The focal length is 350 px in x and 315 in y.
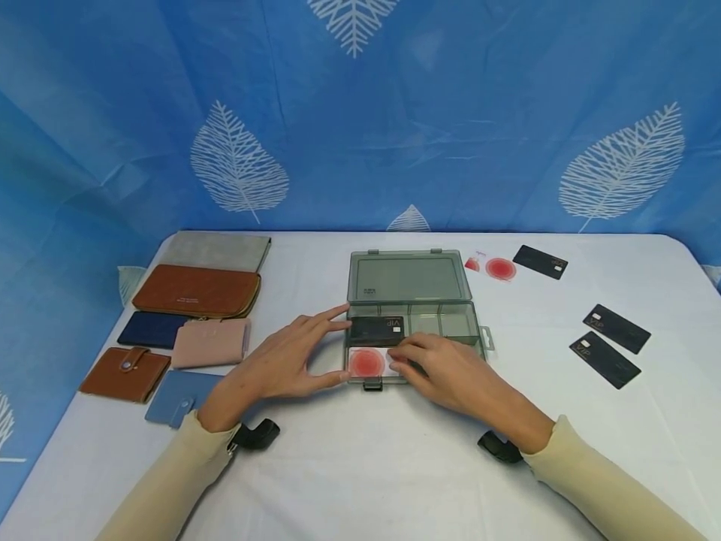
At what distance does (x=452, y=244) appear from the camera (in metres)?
0.670

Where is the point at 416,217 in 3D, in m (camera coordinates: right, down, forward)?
(0.108, -0.113, 0.681)

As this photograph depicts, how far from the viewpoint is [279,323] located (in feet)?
1.876

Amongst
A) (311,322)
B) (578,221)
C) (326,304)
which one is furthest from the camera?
(578,221)

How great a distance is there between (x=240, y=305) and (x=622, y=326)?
0.607 metres

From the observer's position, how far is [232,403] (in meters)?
0.422

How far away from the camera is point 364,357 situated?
51.7cm

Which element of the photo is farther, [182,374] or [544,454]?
[182,374]

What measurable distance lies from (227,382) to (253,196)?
354mm

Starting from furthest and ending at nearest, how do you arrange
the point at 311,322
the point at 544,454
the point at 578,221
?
the point at 578,221 → the point at 311,322 → the point at 544,454

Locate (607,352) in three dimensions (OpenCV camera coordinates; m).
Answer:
(0.367, 0.136, 0.512)

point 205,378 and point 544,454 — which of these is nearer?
point 544,454

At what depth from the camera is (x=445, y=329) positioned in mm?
554

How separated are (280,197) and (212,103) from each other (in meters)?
0.194

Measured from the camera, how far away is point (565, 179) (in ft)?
1.900

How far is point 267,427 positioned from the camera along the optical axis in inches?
17.76

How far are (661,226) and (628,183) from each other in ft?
0.514

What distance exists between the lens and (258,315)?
58.8cm

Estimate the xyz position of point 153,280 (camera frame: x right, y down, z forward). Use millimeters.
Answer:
(-352, 20, 614)

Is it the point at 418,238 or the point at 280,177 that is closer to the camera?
the point at 280,177

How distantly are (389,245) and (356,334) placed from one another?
20.9cm

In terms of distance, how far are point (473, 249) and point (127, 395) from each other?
609 millimetres

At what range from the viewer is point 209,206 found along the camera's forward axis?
66.3 centimetres
